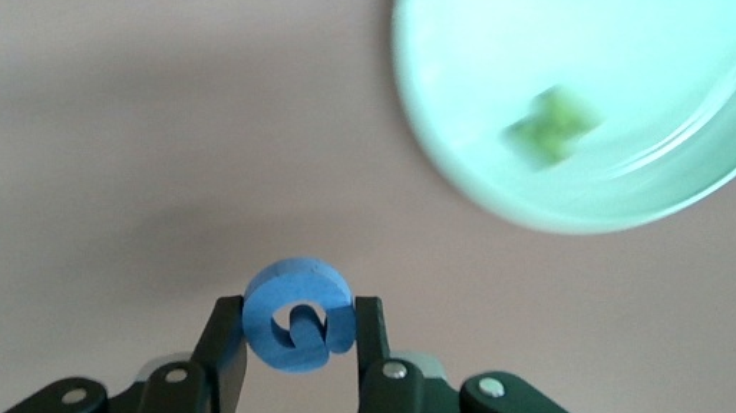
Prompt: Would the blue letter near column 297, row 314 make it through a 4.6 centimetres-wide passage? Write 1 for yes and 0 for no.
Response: 1

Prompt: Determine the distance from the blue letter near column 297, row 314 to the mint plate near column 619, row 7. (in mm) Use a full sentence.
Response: Measured in 3D, the distance from the blue letter near column 297, row 314 to the mint plate near column 619, row 7 is 210 millimetres.

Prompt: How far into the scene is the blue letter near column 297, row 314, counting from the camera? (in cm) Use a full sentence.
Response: From where the picture was taken, the blue letter near column 297, row 314 is about 14.9 centimetres away.

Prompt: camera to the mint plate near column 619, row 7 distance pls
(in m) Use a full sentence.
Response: The distance between the lens and the mint plate near column 619, row 7 is 0.259 metres.

